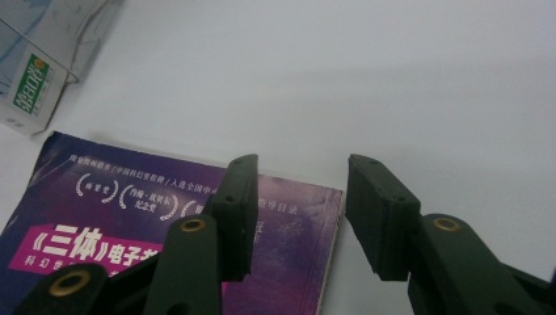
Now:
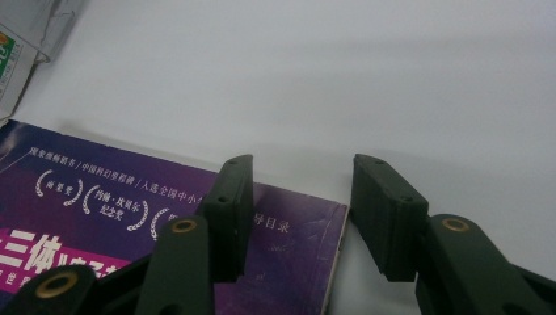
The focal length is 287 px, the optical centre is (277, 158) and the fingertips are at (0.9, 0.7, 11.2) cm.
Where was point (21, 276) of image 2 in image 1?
[67, 262]
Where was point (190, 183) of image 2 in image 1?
[214, 179]
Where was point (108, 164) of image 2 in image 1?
[139, 167]
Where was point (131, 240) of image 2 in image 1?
[164, 228]
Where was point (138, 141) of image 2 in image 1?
[163, 148]
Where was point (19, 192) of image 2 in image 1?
[61, 193]
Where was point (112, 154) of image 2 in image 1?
[143, 158]
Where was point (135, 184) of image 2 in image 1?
[165, 182]
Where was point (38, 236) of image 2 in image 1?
[80, 229]
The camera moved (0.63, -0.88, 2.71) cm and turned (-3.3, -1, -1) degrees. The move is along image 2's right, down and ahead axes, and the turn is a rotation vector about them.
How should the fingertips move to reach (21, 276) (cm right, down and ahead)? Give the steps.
Match in image 1: (67, 262)
Lens distortion: small
Corrected for the turn = (67, 262) rotated by (3.3, 1, 1) degrees = (77, 239)
Parallax in x = 77 - 21 = 56 px
Pixels from centre = 77 - 277 = -200 px
Depth = (focal length * move right - pixels from centre * move ahead) / parallax = (287 * 0.63 - (-200) * 2.71) / 56 = (180.81 - (-542)) / 56 = 722.81 / 56 = 12.9 cm
Right of the camera = (x - centre x) * depth / focal length = (21 - 277) * 12.9 / 287 = -11.5 cm
Down from the camera = (y - centre y) * depth / focal length = (276 - 158) * 12.9 / 287 = 5.3 cm
Offset = (right, down, depth) - fingertips = (-11.5, 5.3, 12.9) - (0.9, 0.7, 11.2) = (-12.4, 4.6, 1.7) cm
Between the fingers? no
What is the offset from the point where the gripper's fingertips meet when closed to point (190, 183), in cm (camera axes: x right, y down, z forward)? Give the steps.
Match in image 1: (214, 179)
Lens distortion: small
Corrected for the turn = (214, 179) rotated by (3.3, 1, 1) degrees = (219, 161)
Parallax in x = 219 - 190 = 29 px
Pixels from centre = 219 - 277 = -58 px
Depth = (focal length * move right - pixels from centre * move ahead) / parallax = (287 * 0.63 - (-58) * 2.71) / 29 = (180.81 - (-157.18)) / 29 = 337.99 / 29 = 11.7 cm
Right of the camera = (x - centre x) * depth / focal length = (190 - 277) * 11.7 / 287 = -3.5 cm
Down from the camera = (y - centre y) * depth / focal length = (183 - 158) * 11.7 / 287 = 1.0 cm
Offset = (right, down, depth) - fingertips = (-3.5, 1.0, 11.7) - (0.9, 0.7, 11.2) = (-4.4, 0.3, 0.5) cm
Between the fingers? maybe
